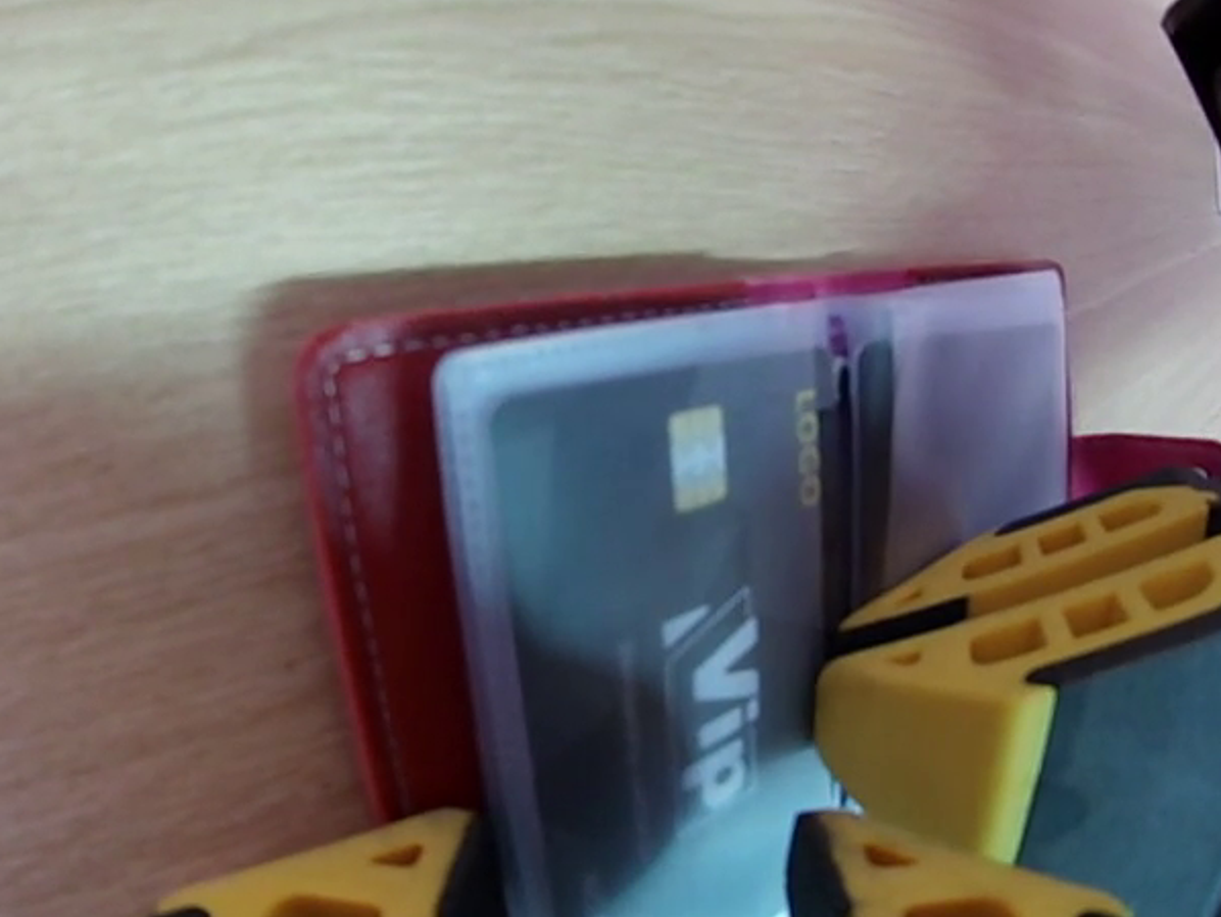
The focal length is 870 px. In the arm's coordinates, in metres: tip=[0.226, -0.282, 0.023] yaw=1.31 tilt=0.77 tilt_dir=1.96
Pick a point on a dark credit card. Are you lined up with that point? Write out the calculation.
Dark credit card: pixel (660, 603)
Where the gripper would land if it went straight down: (609, 822)
Gap right in the picture ≈ 0.007 m
Gap up in the picture ≈ 0.027 m
Picture right, in the arm's axes = (cos(yaw), sin(yaw)) = (cos(1.31), sin(1.31)) = (0.258, 0.966)
Picture up, in the arm's axes = (-sin(yaw), cos(yaw)) = (-0.966, 0.258)
Move = gap right × picture right + gap up × picture up = 0.007 × (0.258, 0.966) + 0.027 × (-0.966, 0.258) = (-0.024, 0.014) m
Goal = tip + move = (0.226, -0.282) + (-0.024, 0.014) = (0.202, -0.268) m
Length of the move = √((-0.024)² + 0.014²) = 0.028 m
Lined up (within 0.02 m)? 0.028 ≥ 0.02, so no
